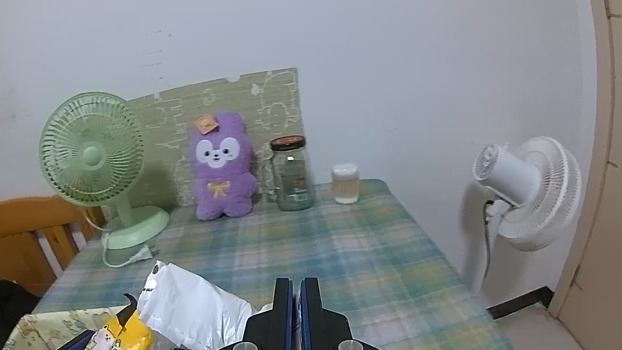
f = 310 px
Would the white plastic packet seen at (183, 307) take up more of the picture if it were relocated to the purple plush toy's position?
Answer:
no
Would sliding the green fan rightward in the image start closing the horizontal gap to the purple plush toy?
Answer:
yes
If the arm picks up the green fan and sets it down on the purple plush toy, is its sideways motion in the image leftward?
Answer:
no
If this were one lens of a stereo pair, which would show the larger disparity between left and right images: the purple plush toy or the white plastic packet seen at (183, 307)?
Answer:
the white plastic packet
